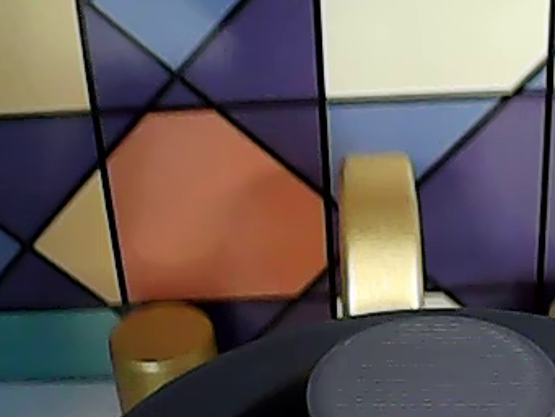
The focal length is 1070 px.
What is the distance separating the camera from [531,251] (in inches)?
10.45

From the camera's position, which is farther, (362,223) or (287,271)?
(287,271)

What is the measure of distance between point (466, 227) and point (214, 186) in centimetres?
6.3

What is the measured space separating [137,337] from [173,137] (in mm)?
48

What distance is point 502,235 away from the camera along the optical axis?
26.3 cm

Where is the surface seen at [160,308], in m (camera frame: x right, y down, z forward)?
(-0.029, 0.025, 0.268)

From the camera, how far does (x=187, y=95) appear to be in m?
0.250

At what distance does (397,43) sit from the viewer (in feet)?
0.785

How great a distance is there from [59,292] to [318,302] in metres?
0.067

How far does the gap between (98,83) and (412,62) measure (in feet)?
0.239

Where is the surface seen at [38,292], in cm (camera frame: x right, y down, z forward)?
(-6.2, 2.2, 28.3)

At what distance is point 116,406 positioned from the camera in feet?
0.942

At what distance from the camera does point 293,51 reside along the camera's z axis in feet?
0.794

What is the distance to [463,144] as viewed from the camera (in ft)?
0.823

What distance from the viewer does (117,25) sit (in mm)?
243

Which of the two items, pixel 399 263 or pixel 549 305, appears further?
pixel 549 305

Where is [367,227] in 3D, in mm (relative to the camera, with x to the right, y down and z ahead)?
(16, 3, 193)

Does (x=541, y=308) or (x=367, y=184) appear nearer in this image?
(x=367, y=184)

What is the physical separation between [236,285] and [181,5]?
0.247ft

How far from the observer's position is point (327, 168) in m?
0.257
